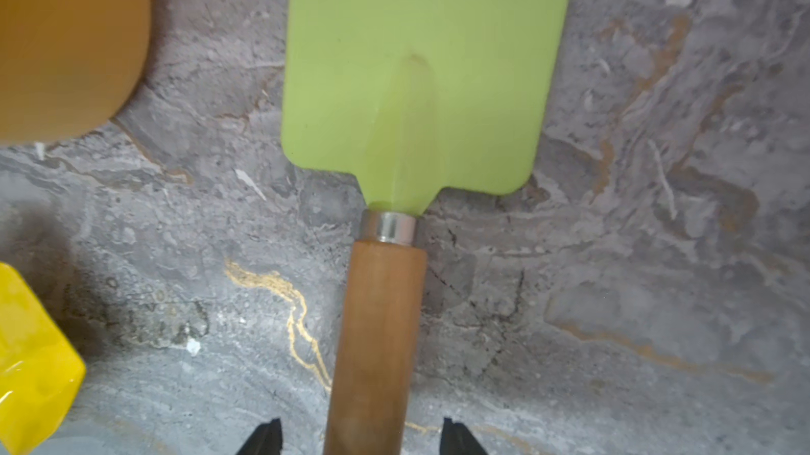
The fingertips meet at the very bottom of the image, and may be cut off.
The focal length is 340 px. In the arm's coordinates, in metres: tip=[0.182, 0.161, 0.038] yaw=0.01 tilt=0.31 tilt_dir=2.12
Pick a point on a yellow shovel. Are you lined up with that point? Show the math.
Yellow shovel: pixel (10, 361)
Where the gripper would land: (366, 439)
Offset right in the picture ≈ -0.164 m
Offset up in the picture ≈ -0.009 m (measured in the arm's xy plane; from this camera angle, the point appears above the landing spot)
Picture right, in the arm's axes = (cos(yaw), sin(yaw)) = (cos(0.01), sin(0.01)) = (1.000, 0.010)
Picture up, in the arm's axes = (-sin(yaw), cos(yaw)) = (-0.010, 1.000)
Move = offset right × picture right + offset up × picture up = -0.164 × (1.000, 0.010) + (-0.009) × (-0.010, 1.000) = (-0.164, -0.011) m
Target = tip + move = (0.182, 0.161) + (-0.164, -0.011) = (0.018, 0.150) m
Distance to move = √((-0.164)² + (-0.011)²) = 0.164 m
Lined up (within 0.02 m)? 0.164 ≥ 0.02, so no
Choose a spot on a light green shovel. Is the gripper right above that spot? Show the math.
Light green shovel: pixel (426, 28)
Where the gripper would land: (366, 439)
Offset right in the picture ≈ 0.012 m
Offset up in the picture ≈ 0.106 m
Picture right, in the arm's axes = (cos(yaw), sin(yaw)) = (cos(0.01), sin(0.01)) = (1.000, 0.010)
Picture up, in the arm's axes = (-sin(yaw), cos(yaw)) = (-0.010, 1.000)
Move = offset right × picture right + offset up × picture up = 0.012 × (1.000, 0.010) + 0.106 × (-0.010, 1.000) = (0.011, 0.106) m
Target = tip + move = (0.182, 0.161) + (0.011, 0.106) = (0.193, 0.267) m
Distance to move = √(0.011² + 0.106²) = 0.107 m
Lined up (within 0.02 m)? 0.107 ≥ 0.02, so no
